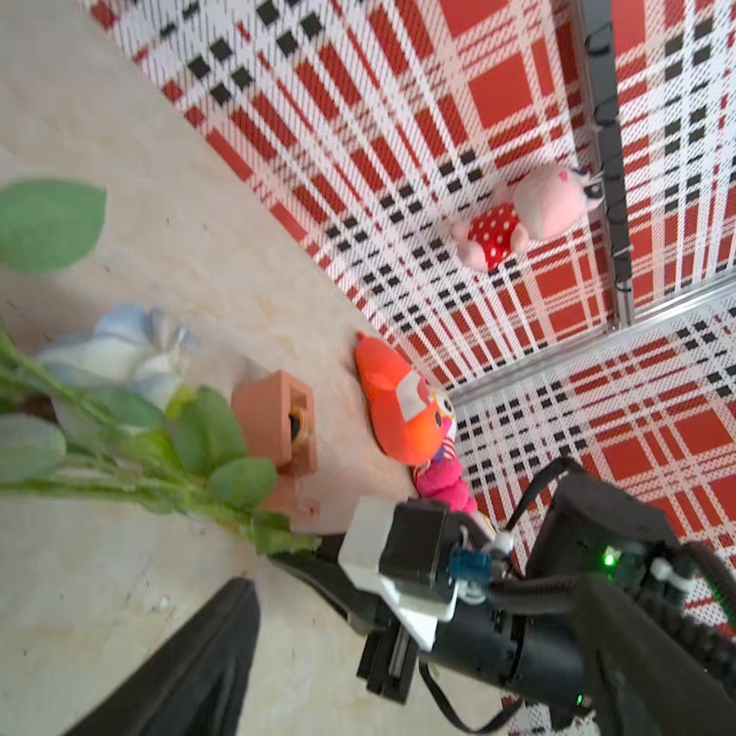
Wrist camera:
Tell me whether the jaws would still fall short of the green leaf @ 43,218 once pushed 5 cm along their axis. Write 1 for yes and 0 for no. 1
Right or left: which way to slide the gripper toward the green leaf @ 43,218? left
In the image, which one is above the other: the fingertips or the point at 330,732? the fingertips
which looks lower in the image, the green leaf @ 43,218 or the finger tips the finger tips
